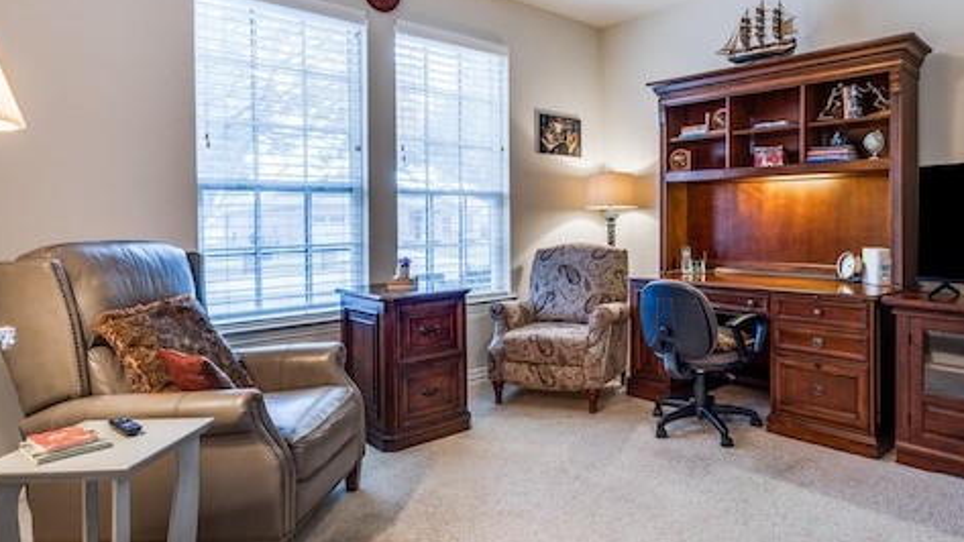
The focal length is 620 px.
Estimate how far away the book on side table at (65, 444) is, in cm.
159.7
